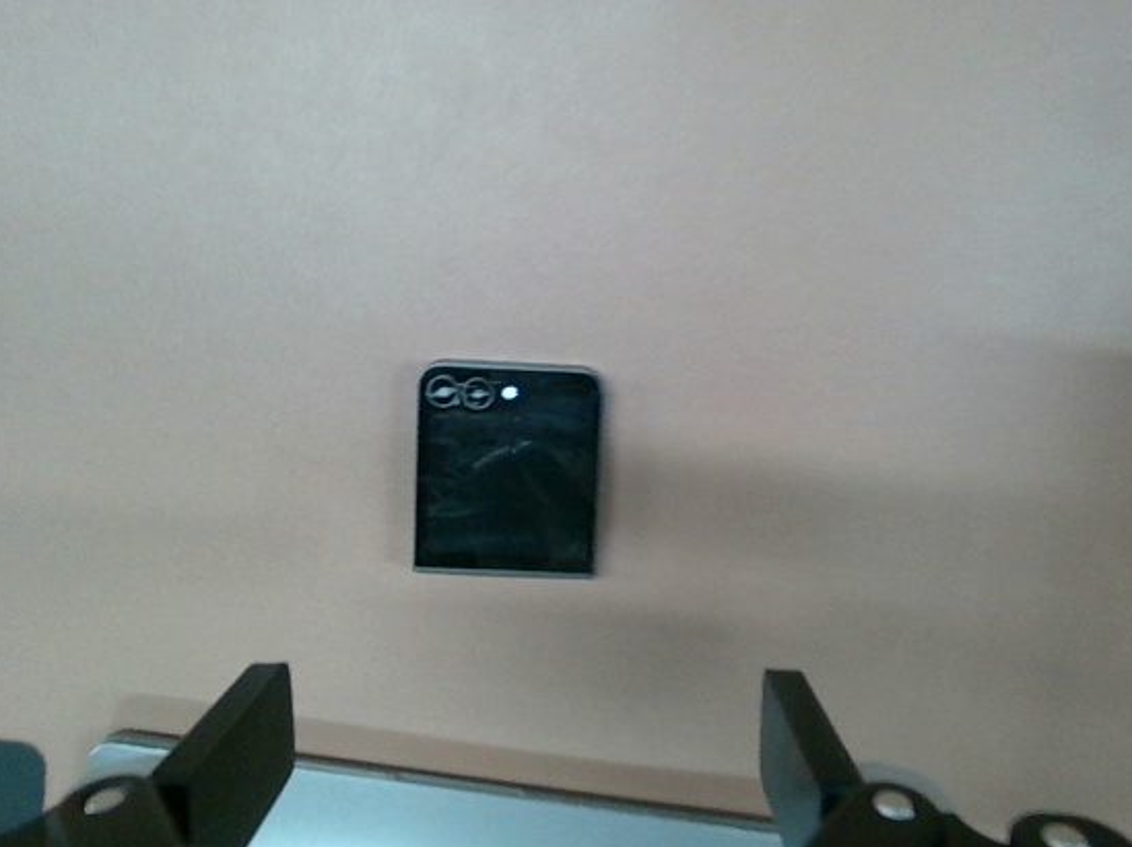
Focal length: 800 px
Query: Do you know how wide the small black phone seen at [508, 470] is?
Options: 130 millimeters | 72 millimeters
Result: 72 millimeters
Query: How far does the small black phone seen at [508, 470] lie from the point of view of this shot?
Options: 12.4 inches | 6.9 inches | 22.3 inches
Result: 12.4 inches
